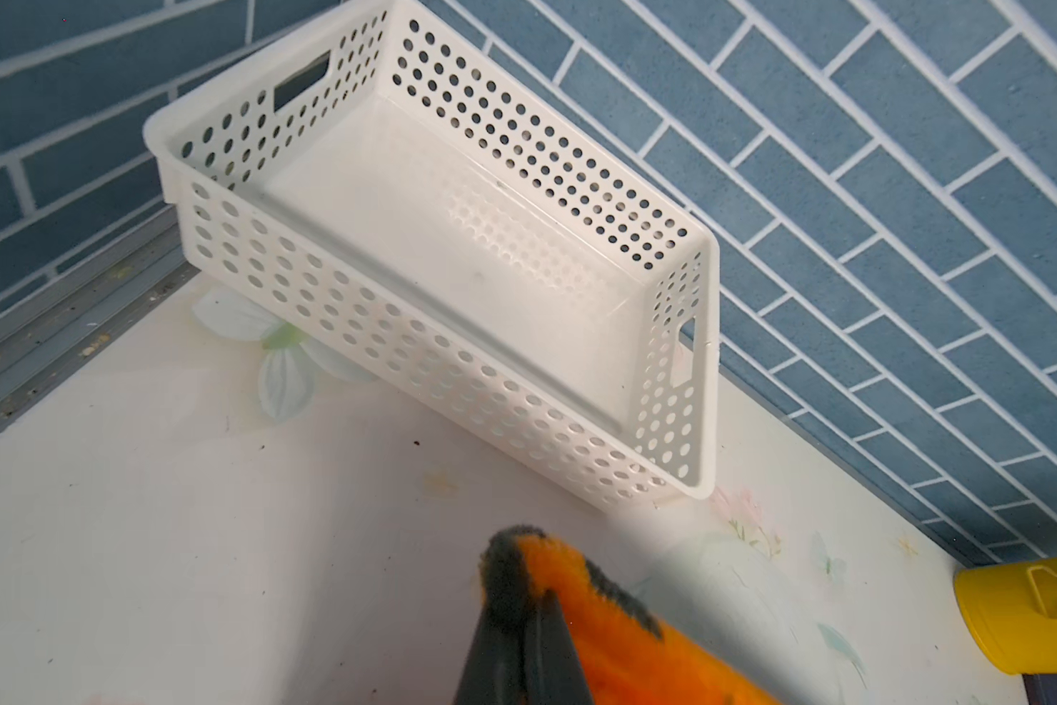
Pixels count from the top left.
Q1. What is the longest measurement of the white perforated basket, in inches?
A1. 13.6

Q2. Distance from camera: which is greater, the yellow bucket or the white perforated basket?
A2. yellow bucket

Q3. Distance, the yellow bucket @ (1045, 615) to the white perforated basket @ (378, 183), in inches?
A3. 26.9

